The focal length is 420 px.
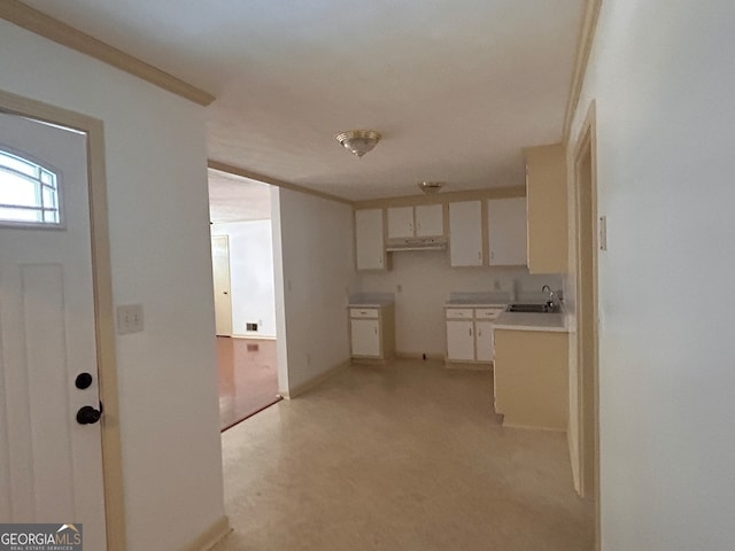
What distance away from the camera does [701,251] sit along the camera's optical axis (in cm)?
68

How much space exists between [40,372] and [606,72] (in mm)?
2224

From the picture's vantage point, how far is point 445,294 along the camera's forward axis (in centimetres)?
612

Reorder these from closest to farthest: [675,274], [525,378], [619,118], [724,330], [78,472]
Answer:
[724,330] → [675,274] → [619,118] → [78,472] → [525,378]

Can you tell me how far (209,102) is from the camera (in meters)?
2.23

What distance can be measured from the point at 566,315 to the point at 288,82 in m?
2.75

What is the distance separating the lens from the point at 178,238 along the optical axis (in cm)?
209

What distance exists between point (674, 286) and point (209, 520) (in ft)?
7.73

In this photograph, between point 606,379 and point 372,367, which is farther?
point 372,367

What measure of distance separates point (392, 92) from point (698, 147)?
176cm

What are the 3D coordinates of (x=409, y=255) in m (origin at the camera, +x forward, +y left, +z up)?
(6.29, -0.62, 0.30)

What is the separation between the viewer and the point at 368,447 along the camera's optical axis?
331 cm

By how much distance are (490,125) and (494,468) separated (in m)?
2.33

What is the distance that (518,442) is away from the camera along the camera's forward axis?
331 cm

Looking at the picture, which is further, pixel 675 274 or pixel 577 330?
pixel 577 330

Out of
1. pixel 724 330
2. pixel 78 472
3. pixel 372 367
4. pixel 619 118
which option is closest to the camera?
pixel 724 330

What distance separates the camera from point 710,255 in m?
0.65

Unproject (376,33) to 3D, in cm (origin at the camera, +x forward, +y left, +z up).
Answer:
(166, -3, 95)

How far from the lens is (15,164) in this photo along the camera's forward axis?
4.76 ft

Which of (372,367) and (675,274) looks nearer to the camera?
(675,274)

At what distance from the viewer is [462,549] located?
211cm

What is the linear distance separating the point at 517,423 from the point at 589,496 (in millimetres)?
1153

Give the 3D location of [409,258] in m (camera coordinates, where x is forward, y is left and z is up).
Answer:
(6.29, -0.62, 0.25)
